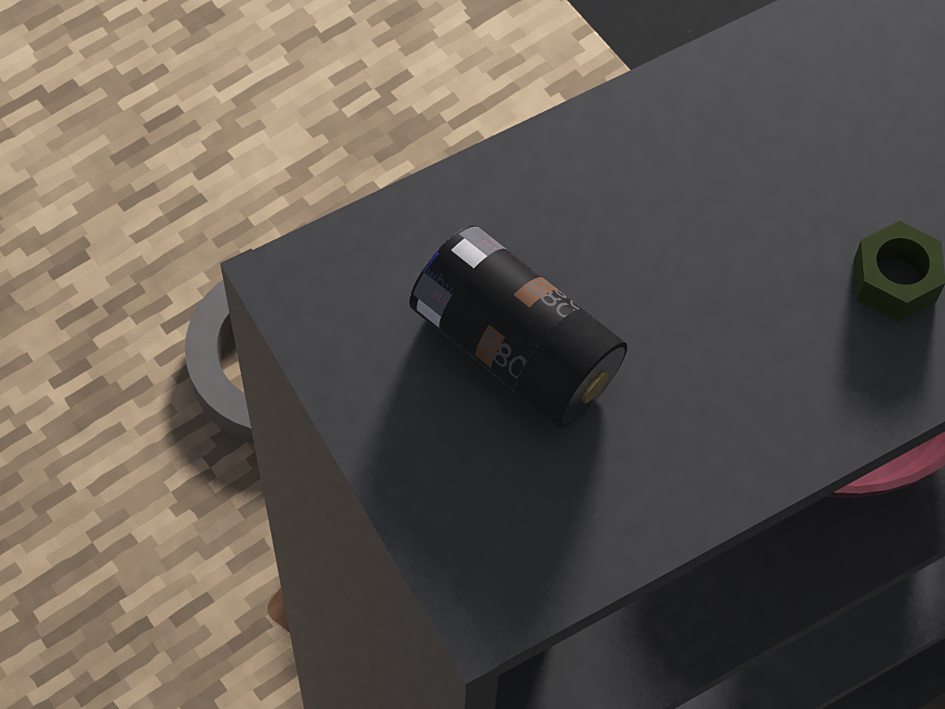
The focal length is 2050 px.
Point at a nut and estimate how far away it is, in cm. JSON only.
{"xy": [906, 250], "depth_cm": 65.7}
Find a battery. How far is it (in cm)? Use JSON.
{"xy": [517, 325], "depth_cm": 61.4}
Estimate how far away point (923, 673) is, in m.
1.156
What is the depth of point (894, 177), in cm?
67.7
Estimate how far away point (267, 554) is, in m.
1.191
